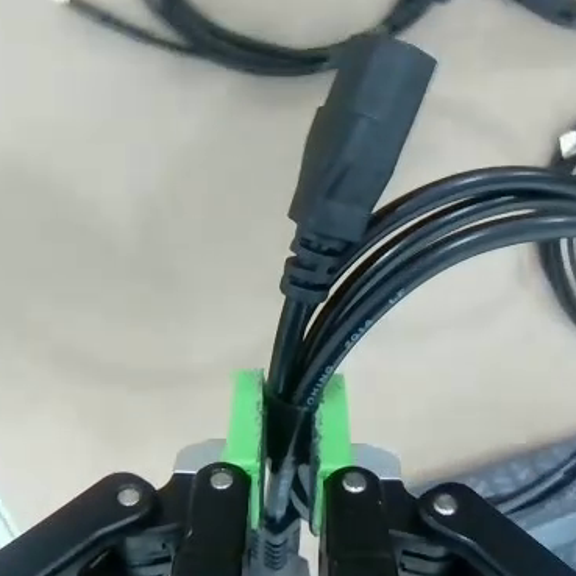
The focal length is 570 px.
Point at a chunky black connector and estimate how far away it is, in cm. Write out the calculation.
Pixel: (361, 127)
Edge pixels: (315, 238), (397, 40)
Apparent span = sqrt((397 - 315)**2 + (238 - 40)**2) = 214 px
Real span ~ 4.3 cm
Distance from the camera = focal length * real span / apparent span = 570 * 4.3 / 214 = 11.5 cm
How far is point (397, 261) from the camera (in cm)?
12.3
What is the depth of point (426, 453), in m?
0.35
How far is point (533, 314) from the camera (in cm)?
32.7
